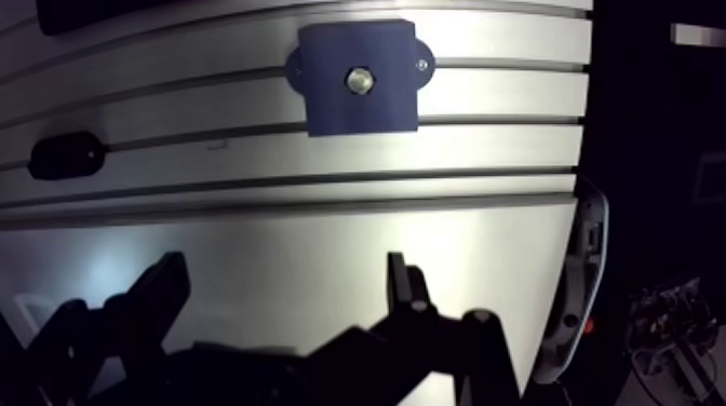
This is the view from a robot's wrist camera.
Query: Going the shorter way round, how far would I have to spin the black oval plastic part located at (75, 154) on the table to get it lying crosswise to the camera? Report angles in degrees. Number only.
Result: 3
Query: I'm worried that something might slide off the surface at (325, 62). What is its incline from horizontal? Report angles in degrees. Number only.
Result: 3
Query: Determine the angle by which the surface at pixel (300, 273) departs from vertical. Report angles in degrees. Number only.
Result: 90
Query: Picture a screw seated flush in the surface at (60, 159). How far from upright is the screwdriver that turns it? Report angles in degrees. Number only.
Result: 9
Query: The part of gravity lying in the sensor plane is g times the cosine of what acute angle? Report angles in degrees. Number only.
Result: 66
